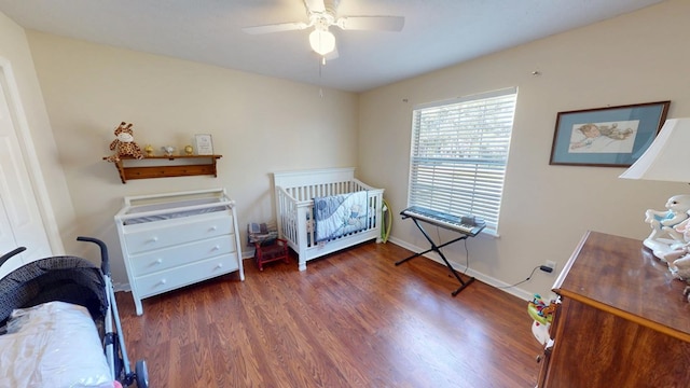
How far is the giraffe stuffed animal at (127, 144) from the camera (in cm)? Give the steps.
Endpoints: (122, 121), (122, 158)
Real span ≈ 30.7 cm
Span in the image = 158 - 121 = 37 px
Focal length ≈ 230 px
Distance from the camera = focal length * real span / span in the image = 230 * 30.7 / 37 = 190.8 cm
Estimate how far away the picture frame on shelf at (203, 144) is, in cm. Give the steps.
Endpoints: (204, 133), (204, 154)
Real span ≈ 21.3 cm
Span in the image = 154 - 133 = 21 px
Distance from the camera = focal length * real span / span in the image = 230 * 21.3 / 21 = 233.3 cm
